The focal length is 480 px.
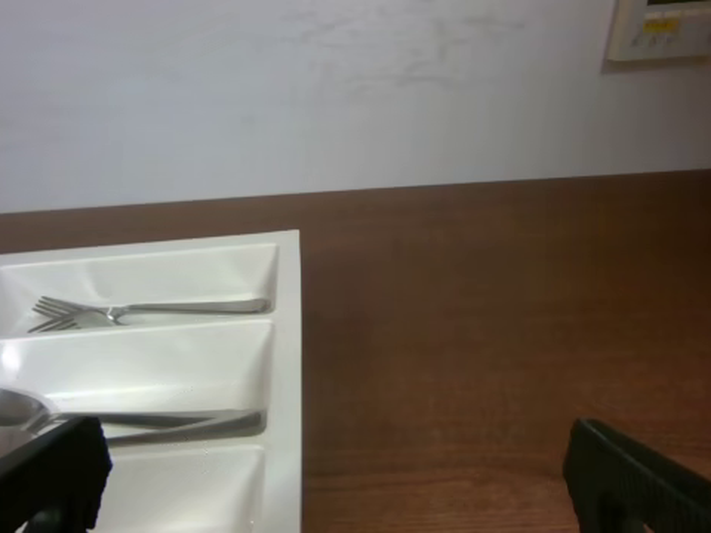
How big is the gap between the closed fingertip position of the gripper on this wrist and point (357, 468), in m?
0.199

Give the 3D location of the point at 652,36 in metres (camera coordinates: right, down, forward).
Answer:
(0.330, -0.256, 0.547)

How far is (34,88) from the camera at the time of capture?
0.528 m

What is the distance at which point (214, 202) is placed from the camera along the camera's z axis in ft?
1.982

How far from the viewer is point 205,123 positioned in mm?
564

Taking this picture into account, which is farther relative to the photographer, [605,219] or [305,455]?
[605,219]

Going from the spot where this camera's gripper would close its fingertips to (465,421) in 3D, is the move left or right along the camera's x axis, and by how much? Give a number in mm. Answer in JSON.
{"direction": "right", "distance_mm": 74}

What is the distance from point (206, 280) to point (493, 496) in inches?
10.85

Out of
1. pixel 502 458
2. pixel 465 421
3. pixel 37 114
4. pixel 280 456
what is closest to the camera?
pixel 280 456

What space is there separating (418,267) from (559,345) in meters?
0.145

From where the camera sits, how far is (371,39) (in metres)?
0.531

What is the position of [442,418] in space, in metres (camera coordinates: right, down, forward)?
(0.054, 0.096, 0.307)

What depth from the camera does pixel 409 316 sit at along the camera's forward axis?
39.7 centimetres

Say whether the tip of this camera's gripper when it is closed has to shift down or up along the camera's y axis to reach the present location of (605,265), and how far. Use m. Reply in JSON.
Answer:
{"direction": "up", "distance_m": 0.035}

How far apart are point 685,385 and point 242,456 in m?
0.289

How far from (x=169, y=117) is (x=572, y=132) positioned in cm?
49.1

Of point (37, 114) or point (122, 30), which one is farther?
point (37, 114)

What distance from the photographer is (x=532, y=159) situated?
620 millimetres

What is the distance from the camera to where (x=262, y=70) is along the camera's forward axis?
21.21 inches

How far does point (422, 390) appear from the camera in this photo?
12.86 inches

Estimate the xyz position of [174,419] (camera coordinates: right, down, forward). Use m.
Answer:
(-0.119, 0.101, 0.310)

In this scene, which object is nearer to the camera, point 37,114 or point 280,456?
point 280,456

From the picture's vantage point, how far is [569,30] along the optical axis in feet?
1.782

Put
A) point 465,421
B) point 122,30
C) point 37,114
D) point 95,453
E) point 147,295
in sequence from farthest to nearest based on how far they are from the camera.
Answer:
1. point 37,114
2. point 122,30
3. point 147,295
4. point 465,421
5. point 95,453

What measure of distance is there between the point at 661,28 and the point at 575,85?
0.099 meters

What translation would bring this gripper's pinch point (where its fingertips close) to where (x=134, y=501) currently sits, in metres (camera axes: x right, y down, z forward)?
(-0.108, 0.086, 0.145)

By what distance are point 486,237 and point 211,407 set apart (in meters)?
0.321
